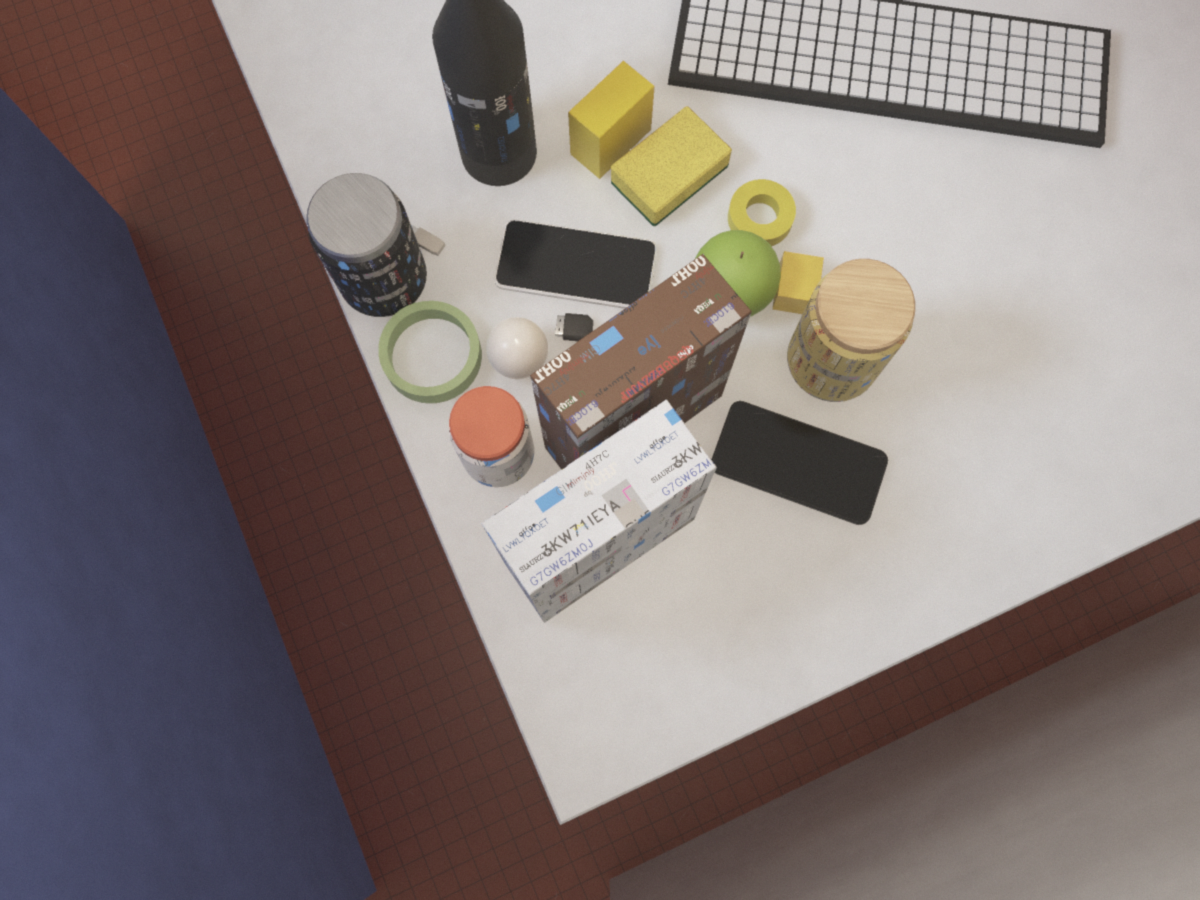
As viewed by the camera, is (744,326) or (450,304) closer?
(744,326)

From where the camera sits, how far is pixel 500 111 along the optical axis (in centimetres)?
94.2

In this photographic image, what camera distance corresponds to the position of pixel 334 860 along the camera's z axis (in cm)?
137.7

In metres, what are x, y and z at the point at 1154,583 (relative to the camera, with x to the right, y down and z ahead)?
(0.830, 0.200, 1.618)

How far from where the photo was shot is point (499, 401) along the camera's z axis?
89.9cm

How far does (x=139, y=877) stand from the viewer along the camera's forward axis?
33.41 inches

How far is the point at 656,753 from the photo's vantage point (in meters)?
0.929

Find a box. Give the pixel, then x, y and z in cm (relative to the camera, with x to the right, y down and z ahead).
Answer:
(602, 510), at (0.2, 4.3, 77.7)

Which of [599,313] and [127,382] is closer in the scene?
[599,313]

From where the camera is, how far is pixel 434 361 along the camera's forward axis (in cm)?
102.0

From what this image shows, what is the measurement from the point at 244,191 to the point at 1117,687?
1.470 metres

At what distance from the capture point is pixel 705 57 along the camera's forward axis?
108.4cm

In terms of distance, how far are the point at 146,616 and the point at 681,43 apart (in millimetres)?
796

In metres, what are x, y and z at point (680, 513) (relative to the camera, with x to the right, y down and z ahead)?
(0.066, 0.052, 0.883)

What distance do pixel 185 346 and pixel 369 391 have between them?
0.306 meters

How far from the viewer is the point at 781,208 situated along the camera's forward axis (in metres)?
1.038

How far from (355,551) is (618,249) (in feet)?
2.590

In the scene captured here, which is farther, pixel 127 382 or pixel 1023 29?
pixel 127 382
